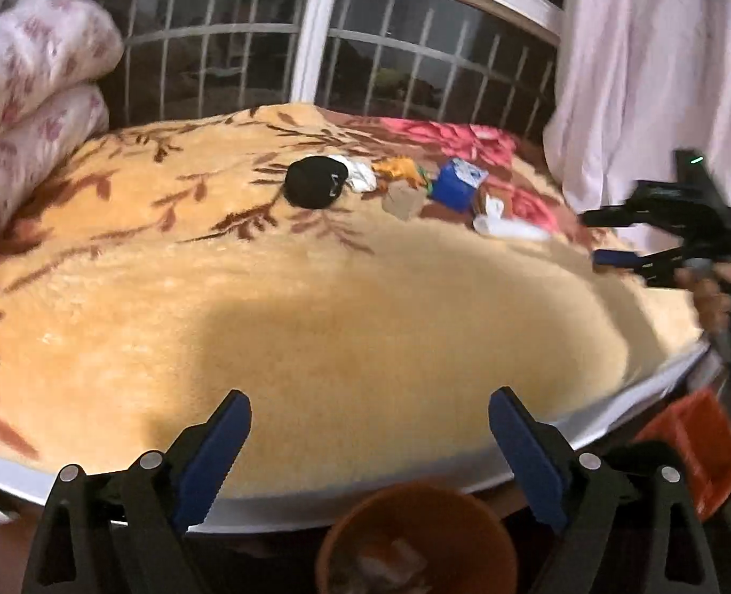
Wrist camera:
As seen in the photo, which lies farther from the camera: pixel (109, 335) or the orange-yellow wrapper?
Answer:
the orange-yellow wrapper
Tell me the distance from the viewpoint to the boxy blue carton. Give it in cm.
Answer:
40.1 centimeters
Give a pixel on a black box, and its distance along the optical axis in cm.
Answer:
not in view
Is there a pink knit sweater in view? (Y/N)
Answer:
N
